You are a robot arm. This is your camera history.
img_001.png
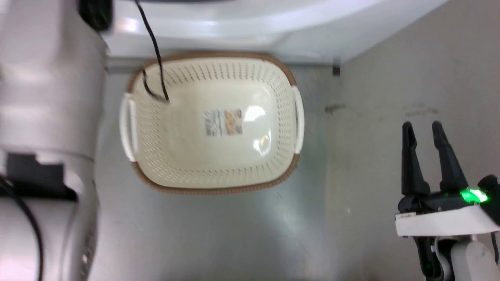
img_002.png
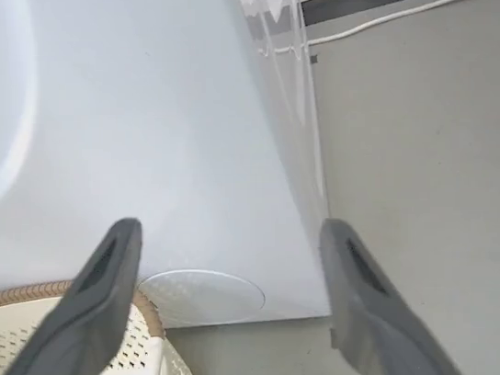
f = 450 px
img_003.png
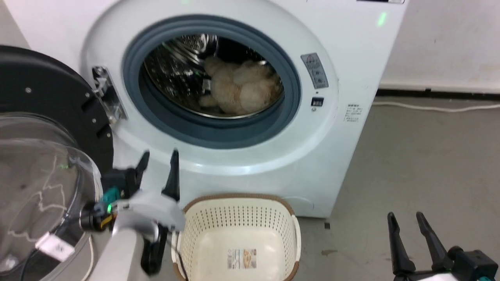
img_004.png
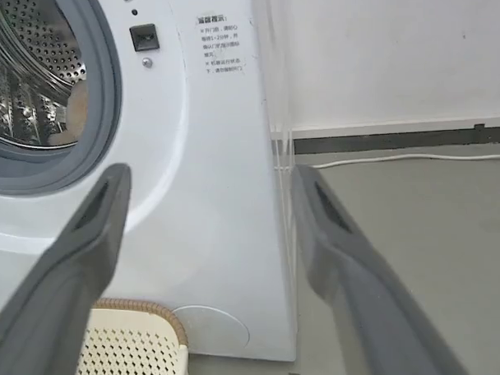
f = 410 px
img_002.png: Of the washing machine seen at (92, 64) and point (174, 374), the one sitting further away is point (174, 374).
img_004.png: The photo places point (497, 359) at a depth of 583mm.
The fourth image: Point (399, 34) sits 807mm from the camera.
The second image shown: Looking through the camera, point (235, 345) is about 451mm away.
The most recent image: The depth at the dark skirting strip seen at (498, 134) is 910mm.
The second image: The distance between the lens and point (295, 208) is 290mm.
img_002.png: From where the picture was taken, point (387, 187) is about 533mm away.
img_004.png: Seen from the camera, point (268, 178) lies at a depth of 381mm.
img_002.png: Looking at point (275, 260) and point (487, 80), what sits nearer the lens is point (275, 260).
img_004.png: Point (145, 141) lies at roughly 391mm from the camera.
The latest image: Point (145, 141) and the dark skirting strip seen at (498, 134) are 818mm apart.
